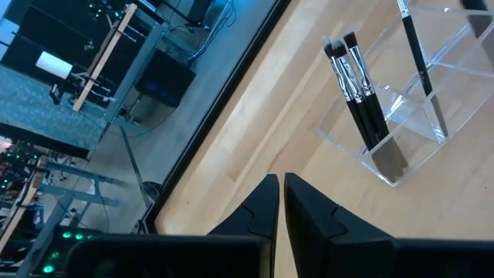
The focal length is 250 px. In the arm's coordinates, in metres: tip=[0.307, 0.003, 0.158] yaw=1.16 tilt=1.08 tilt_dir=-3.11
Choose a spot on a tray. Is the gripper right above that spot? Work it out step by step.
Tray: at (409, 116)
Spot straight below the gripper: (380, 243)
Gap right in the image ≈ 0.059 m
Gap up in the image ≈ 0.108 m
Image right, in the arm's axes = (cos(yaw), sin(yaw)) = (cos(1.16), sin(1.16)) = (0.399, 0.917)
Image up, in the arm's axes = (-sin(yaw), cos(yaw)) = (-0.917, 0.399)
Move = gap right · image right + gap up · image up = 0.059 · (0.399, 0.917) + 0.108 · (-0.917, 0.399) = (-0.075, 0.097) m
Target = tip + move = (0.307, 0.003) + (-0.075, 0.097) = (0.232, 0.100) m
Length of the move = √((-0.075)² + 0.097²) = 0.123 m
Lined up (within 0.02 m)? 0.123 ≥ 0.02, so no
